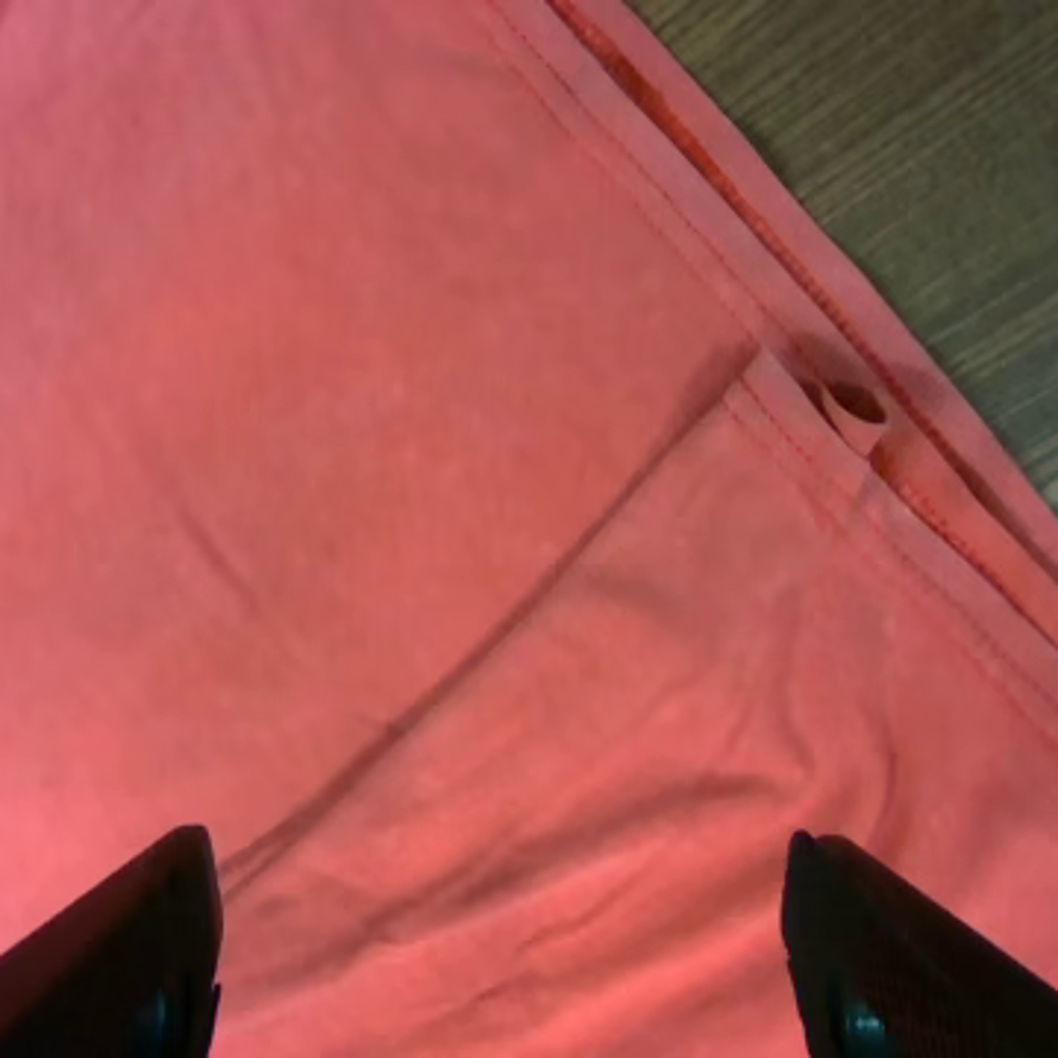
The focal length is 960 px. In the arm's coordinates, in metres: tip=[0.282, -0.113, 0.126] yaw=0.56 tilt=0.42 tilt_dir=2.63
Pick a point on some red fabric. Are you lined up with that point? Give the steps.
Red fabric: pixel (227, 471)
Going straight down, the gripper lands at: (645, 636)
Gap right in the image: about -0.111 m
Gap up in the image: about 0.039 m
Image right, in the arm's axes = (cos(yaw), sin(yaw)) = (cos(0.56), sin(0.56)) = (0.847, 0.531)
Image up, in the arm's axes = (-sin(yaw), cos(yaw)) = (-0.531, 0.847)
Move = gap right * image right + gap up * image up = -0.111 * (0.847, 0.531) + 0.039 * (-0.531, 0.847) = (-0.115, -0.026) m
Target = tip + move = (0.282, -0.113) + (-0.115, -0.026) = (0.167, -0.139) m
Distance to move = sqrt((-0.115)^2 + (-0.026)^2) = 0.118 m
Lined up (within 0.02 m)? 0.118 >= 0.02, so no
